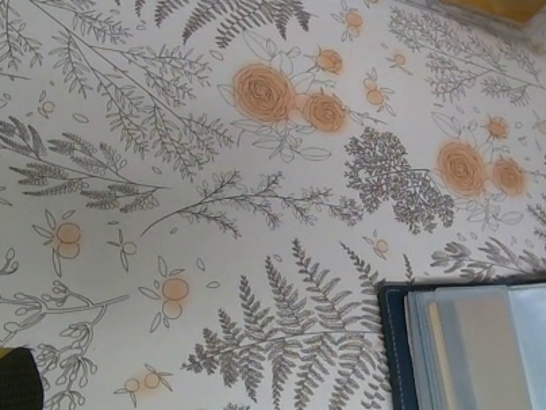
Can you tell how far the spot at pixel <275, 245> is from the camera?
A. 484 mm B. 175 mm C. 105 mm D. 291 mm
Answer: D. 291 mm
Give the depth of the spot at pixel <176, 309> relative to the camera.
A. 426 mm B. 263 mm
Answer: B. 263 mm
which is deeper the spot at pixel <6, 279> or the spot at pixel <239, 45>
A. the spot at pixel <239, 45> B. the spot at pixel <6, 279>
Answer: A. the spot at pixel <239, 45>
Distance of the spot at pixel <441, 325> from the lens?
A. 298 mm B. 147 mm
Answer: A. 298 mm
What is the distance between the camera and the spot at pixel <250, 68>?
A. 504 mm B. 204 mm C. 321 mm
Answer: C. 321 mm
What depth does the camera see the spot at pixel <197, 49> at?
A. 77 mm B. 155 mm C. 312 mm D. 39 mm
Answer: C. 312 mm
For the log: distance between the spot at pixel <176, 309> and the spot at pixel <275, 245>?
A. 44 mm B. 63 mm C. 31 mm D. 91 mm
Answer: B. 63 mm
